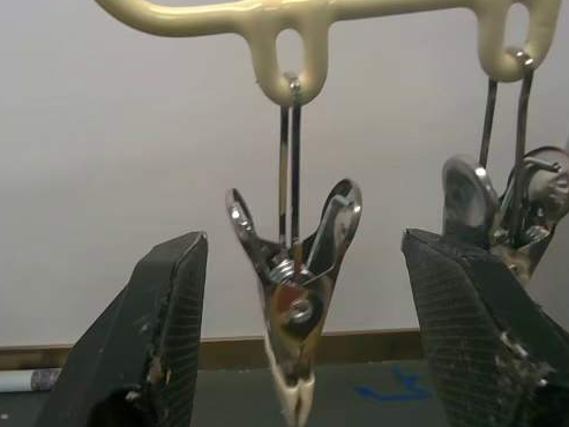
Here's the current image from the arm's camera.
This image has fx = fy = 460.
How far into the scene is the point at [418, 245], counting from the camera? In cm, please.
9.9 centimeters
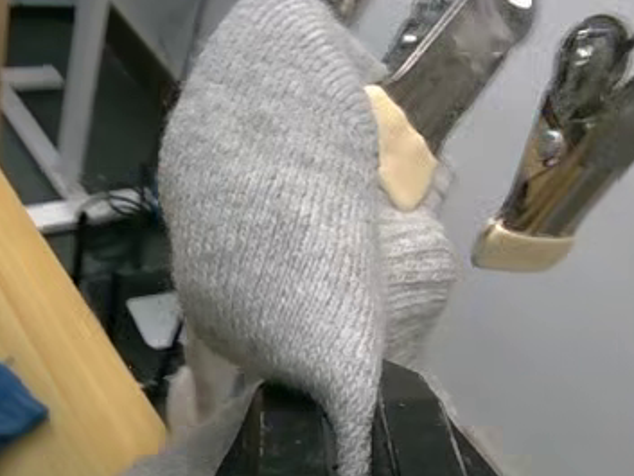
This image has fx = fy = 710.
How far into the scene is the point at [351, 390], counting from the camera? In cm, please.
7.6 centimeters
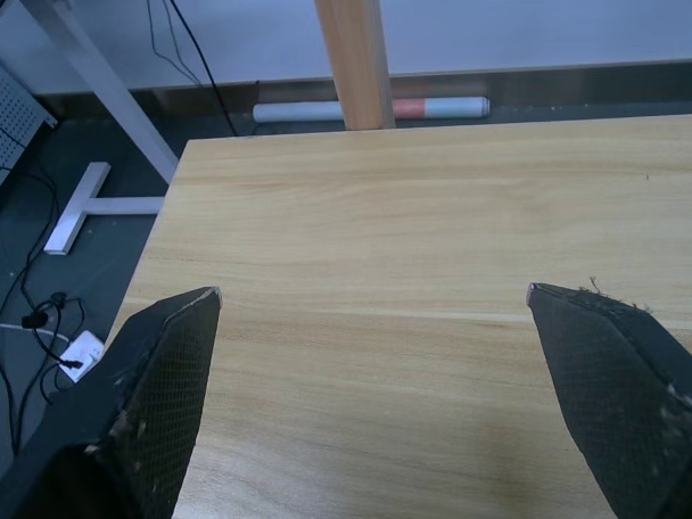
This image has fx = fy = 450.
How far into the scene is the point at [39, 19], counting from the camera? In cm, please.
64.8 centimeters
